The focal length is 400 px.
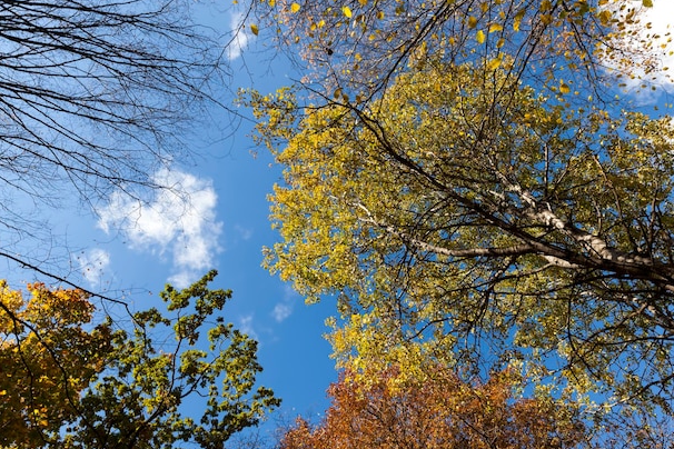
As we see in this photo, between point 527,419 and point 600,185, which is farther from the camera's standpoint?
point 527,419

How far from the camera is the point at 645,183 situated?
742cm

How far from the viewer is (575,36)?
3.72 m

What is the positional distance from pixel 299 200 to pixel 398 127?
3.08m

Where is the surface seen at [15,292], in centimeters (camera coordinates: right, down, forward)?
(-899, 191, 1121)

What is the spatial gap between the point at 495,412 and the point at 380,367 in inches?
456

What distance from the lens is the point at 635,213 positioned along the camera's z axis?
3.05 m

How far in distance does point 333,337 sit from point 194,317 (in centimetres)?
365

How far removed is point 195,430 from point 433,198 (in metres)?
7.84

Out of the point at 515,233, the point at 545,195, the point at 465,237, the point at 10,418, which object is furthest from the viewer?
the point at 465,237

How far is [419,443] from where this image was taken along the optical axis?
1558 centimetres

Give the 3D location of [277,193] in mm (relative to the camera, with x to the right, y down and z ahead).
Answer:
(-1629, -837, 10995)

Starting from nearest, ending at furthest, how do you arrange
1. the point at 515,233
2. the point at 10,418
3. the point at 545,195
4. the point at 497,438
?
1. the point at 515,233
2. the point at 545,195
3. the point at 10,418
4. the point at 497,438

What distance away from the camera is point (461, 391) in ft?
26.8

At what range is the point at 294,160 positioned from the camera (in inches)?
408

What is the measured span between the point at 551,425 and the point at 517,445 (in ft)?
10.3

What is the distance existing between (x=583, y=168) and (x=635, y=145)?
1172mm

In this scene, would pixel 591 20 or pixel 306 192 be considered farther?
pixel 306 192

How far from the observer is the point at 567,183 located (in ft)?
28.9

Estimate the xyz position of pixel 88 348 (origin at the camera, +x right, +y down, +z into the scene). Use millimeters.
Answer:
(-5513, 2749, 8902)

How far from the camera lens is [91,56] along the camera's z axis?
8.33 feet

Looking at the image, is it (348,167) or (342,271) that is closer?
(348,167)

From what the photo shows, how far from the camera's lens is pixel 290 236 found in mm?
10506
